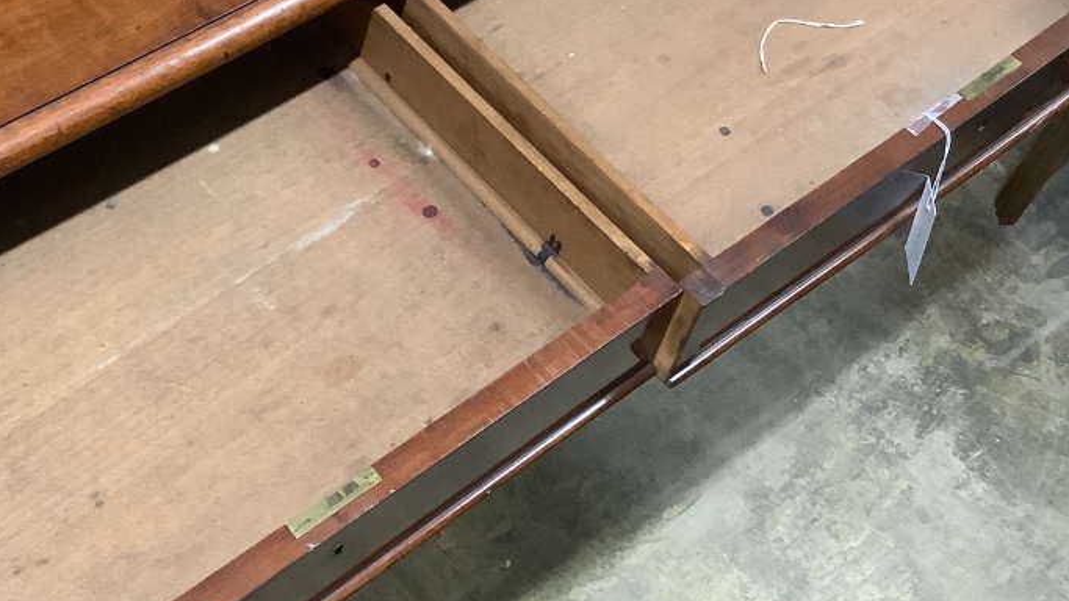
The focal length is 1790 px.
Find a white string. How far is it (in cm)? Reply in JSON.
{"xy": [802, 24], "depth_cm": 152.0}
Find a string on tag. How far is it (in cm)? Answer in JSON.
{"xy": [925, 210], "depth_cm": 142.9}
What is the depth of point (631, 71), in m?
1.491
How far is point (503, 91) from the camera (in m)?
1.379
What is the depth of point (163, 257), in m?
1.374
